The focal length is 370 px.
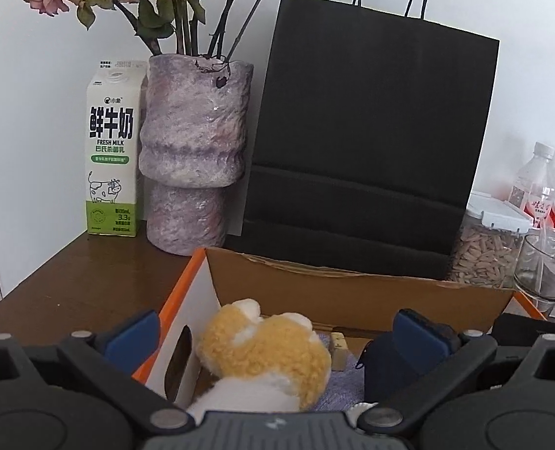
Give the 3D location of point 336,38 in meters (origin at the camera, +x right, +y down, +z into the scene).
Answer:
(0.063, -0.201, 0.354)

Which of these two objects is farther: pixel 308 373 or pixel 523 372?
pixel 308 373

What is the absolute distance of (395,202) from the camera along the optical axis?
0.40 m

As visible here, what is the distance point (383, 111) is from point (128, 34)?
14.99 inches

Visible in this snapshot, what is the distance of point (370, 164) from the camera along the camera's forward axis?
392mm

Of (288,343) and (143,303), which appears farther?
(143,303)

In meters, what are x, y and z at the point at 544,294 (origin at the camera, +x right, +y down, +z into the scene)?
(0.337, 0.088, 0.366)

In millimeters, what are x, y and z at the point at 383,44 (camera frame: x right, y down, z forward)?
(115, -196, 350)

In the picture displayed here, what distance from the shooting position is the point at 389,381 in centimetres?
21.5

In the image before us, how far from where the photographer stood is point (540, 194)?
0.43m

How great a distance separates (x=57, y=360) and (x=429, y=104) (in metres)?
0.40

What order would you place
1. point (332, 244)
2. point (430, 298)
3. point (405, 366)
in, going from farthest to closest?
point (332, 244) > point (430, 298) > point (405, 366)

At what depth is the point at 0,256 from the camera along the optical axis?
2.057ft

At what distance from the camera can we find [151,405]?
6.3cm

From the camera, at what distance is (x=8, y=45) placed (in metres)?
0.47

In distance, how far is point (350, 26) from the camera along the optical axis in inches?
13.73

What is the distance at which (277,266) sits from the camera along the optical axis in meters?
0.33

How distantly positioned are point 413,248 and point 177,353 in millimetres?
301

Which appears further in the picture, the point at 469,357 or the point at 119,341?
the point at 119,341

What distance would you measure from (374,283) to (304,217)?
0.412 ft

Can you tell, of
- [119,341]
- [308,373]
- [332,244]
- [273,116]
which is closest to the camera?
[119,341]

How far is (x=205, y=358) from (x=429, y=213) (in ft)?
0.97

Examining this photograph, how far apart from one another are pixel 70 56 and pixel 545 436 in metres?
0.65
